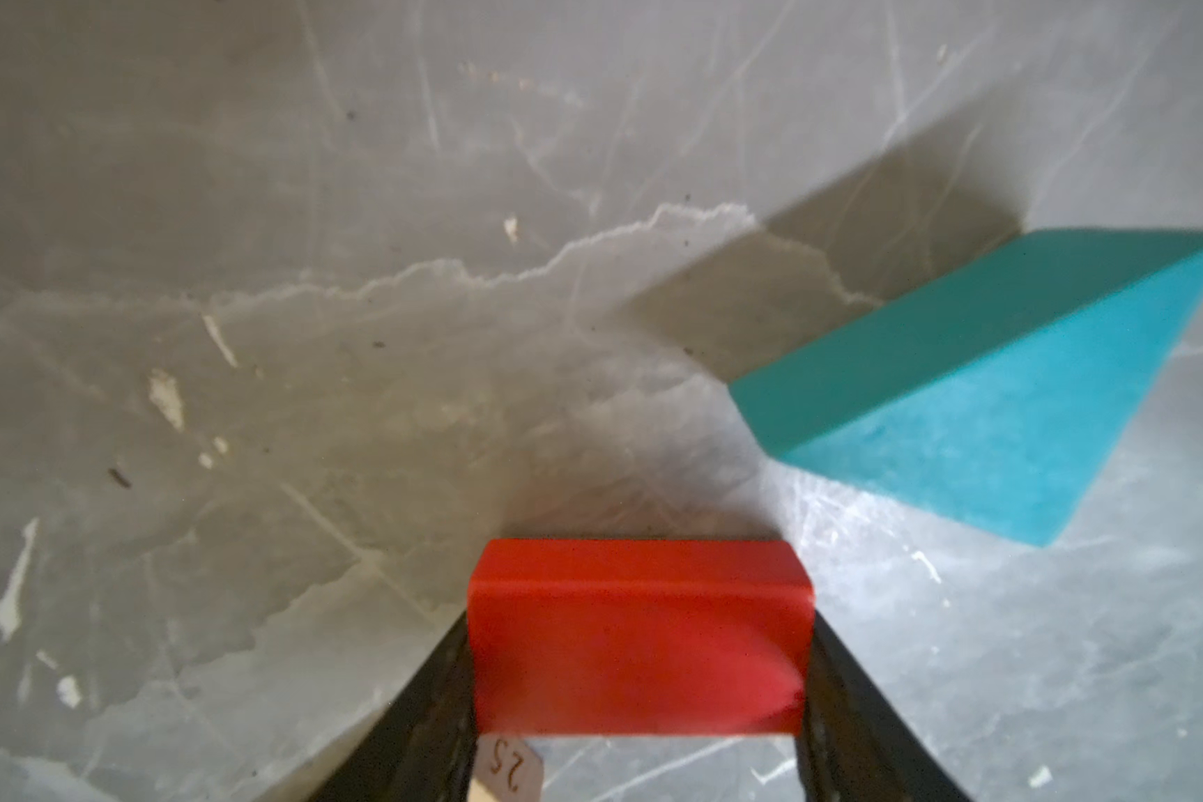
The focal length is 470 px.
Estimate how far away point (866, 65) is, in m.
0.07
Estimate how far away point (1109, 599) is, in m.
0.09
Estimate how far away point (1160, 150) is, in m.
0.07
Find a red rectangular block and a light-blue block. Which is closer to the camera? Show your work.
Red rectangular block: at (626, 637), depth ~ 7.8 cm
Light-blue block: at (966, 403), depth ~ 5.5 cm
Compare the depths: 5.5 < 7.8
Closer to the camera: light-blue block
